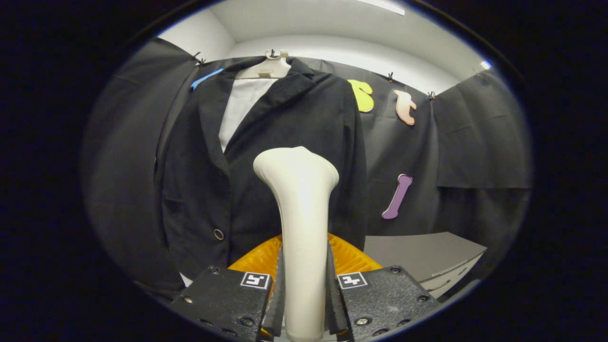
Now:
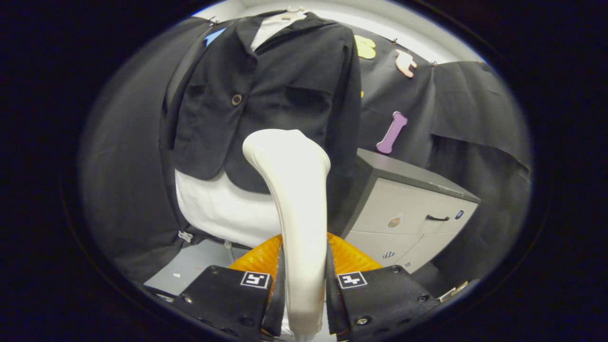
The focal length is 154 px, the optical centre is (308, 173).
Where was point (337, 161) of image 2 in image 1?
hidden
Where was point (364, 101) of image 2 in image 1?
[369, 171]
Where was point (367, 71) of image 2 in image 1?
[368, 131]
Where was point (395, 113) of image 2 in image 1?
[400, 176]
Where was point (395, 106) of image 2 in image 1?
[400, 166]
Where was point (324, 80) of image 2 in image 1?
hidden
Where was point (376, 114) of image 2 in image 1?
[381, 183]
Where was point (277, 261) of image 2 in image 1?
on the gripper
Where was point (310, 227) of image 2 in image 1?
moved
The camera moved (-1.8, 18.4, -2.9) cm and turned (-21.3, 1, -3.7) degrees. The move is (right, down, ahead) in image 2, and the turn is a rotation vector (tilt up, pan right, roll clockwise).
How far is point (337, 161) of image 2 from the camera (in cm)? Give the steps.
In image 1: hidden, so can't triangulate
Depth ≈ 33.9 cm
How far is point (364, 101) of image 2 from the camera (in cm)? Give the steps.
In image 1: (369, 171)
Lens distortion: too large to triangulate
Depth ≈ 69.3 cm
